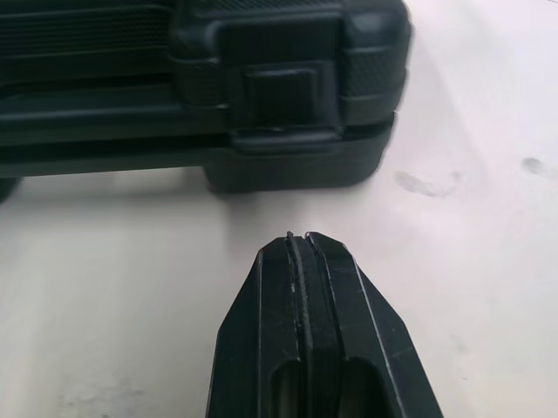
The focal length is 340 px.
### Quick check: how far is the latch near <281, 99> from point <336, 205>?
approx. 4.5 cm

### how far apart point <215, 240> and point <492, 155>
approx. 10.8 cm

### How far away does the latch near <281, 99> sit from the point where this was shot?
approx. 9.0 cm

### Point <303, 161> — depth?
approx. 10.9 cm

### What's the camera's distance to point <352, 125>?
approx. 9.9 cm

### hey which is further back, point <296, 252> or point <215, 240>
point <215, 240>

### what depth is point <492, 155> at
approx. 12.9 cm

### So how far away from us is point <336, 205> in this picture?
approx. 11.9 cm

